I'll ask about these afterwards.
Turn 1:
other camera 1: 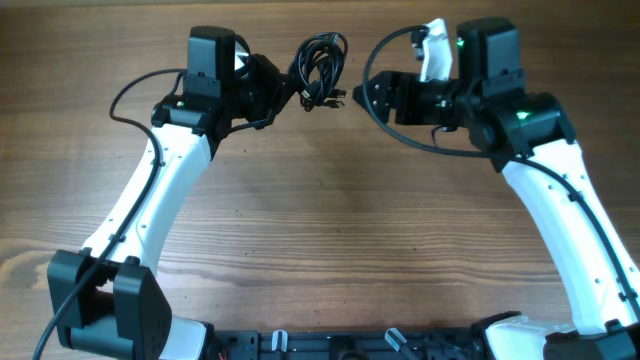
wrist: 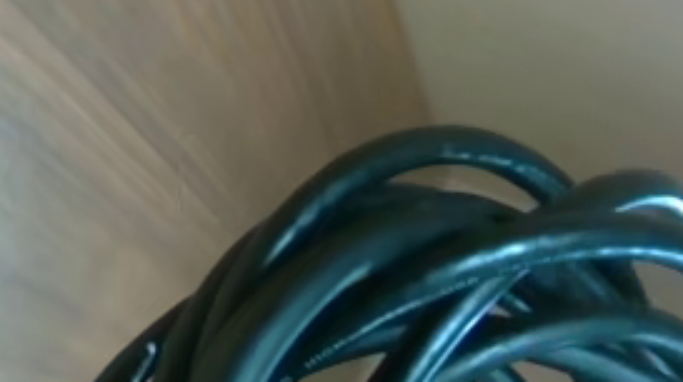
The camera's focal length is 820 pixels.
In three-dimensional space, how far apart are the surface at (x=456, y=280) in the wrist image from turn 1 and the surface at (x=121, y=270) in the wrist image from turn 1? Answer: About 36.2 cm.
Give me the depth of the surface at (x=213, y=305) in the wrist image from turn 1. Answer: About 10.6 cm.
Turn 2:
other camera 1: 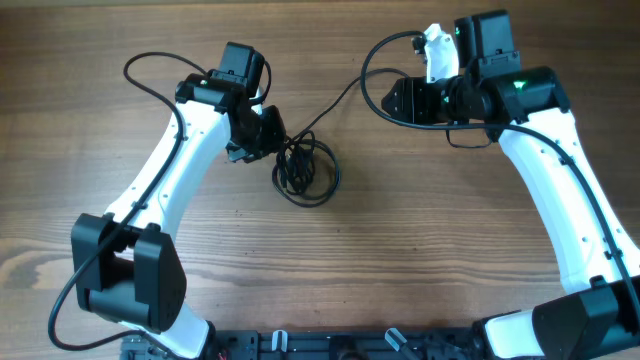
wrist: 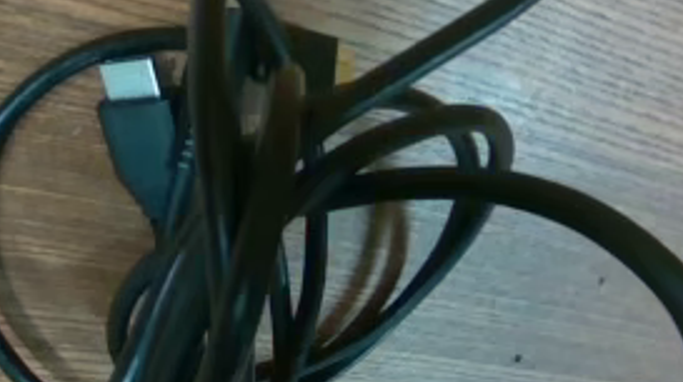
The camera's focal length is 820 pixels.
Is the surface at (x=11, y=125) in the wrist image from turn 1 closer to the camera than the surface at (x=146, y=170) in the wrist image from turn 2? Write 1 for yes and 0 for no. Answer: 0
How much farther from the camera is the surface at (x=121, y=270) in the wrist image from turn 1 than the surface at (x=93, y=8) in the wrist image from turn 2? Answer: 26.1 cm.
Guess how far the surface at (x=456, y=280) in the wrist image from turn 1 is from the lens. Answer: About 11.0 cm.
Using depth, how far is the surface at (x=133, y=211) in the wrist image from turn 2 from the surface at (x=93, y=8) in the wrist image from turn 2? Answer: About 5.4 cm.
